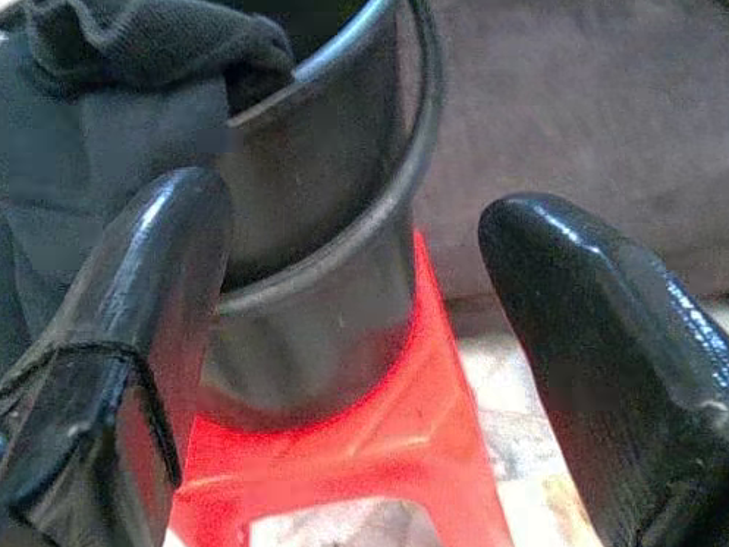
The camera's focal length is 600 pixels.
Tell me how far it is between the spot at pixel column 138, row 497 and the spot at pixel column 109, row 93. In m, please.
0.149
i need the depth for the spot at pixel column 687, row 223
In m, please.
0.620
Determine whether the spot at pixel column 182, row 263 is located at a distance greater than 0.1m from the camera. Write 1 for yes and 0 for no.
0
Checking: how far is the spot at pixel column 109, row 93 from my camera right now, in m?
0.177
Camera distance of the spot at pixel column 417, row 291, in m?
0.375
